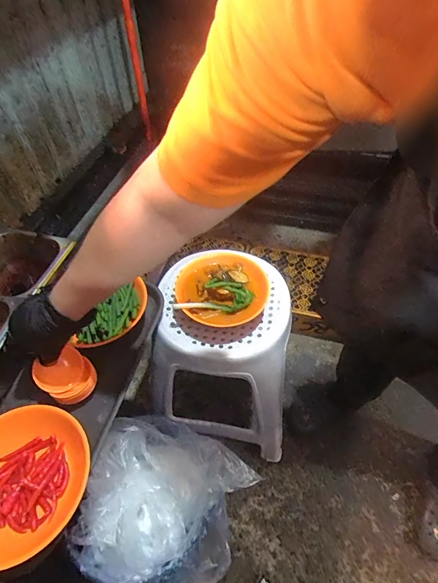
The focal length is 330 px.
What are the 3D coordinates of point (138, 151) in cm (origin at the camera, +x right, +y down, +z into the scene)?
(-26.3, -45.4, 106.4)

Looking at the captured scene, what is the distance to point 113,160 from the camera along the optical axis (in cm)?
98.7

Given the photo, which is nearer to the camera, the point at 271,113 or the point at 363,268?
the point at 271,113

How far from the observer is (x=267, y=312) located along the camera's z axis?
2.094 feet

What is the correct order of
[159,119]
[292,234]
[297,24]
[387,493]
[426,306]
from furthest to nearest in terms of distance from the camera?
[292,234]
[159,119]
[387,493]
[426,306]
[297,24]

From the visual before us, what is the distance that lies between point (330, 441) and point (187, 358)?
1.937 ft

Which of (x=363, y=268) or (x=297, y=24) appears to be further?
(x=363, y=268)

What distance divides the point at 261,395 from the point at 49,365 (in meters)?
0.390

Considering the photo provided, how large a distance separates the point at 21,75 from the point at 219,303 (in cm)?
64.7

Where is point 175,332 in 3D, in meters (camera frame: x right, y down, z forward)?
(-0.081, 0.076, 0.610)

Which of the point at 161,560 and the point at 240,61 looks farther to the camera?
the point at 161,560

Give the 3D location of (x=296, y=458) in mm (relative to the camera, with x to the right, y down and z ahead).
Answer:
(213, 458, 899)

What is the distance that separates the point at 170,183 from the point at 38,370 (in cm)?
36.3

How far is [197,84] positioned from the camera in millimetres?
235

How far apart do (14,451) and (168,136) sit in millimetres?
472

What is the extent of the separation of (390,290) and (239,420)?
0.633 metres

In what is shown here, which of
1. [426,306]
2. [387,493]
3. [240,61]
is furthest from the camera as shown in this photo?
[387,493]

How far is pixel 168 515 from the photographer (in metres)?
0.530

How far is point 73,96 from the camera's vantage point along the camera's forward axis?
872 mm

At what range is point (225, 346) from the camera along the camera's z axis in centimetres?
58.9

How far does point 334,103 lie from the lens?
0.196 m

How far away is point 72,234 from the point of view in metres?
0.889

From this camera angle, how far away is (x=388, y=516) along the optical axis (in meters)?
0.817
